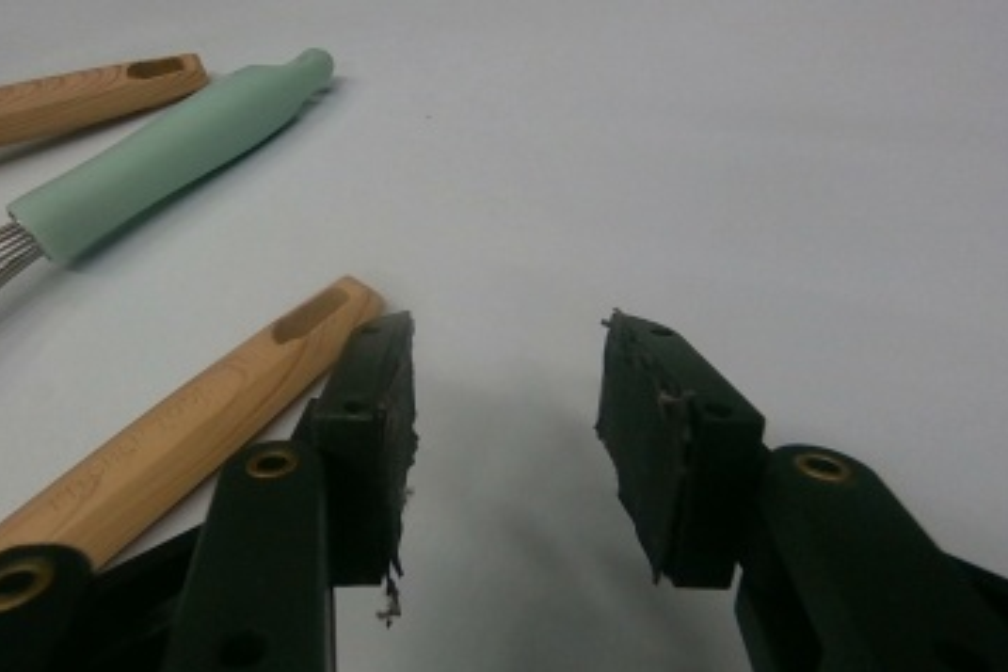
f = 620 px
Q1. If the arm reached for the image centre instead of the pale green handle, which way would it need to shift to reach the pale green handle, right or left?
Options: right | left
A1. left

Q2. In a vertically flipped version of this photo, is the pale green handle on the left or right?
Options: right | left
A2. left

